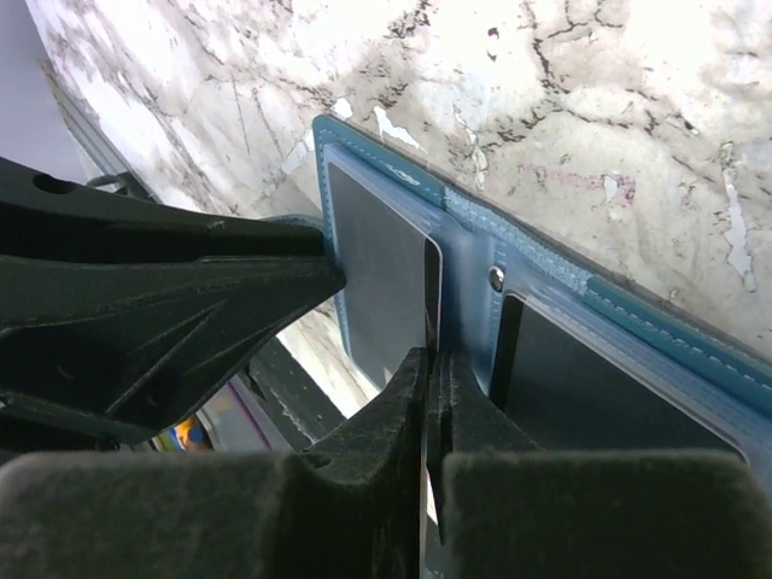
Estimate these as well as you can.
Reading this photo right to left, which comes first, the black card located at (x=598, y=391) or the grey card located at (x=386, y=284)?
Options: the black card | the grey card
the black card
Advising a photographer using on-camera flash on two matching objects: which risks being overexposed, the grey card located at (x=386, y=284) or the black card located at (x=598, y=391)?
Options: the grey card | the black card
the black card
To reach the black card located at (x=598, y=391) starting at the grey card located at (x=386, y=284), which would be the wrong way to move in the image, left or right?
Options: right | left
left
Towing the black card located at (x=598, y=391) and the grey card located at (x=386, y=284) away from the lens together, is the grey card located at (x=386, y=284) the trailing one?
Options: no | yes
no
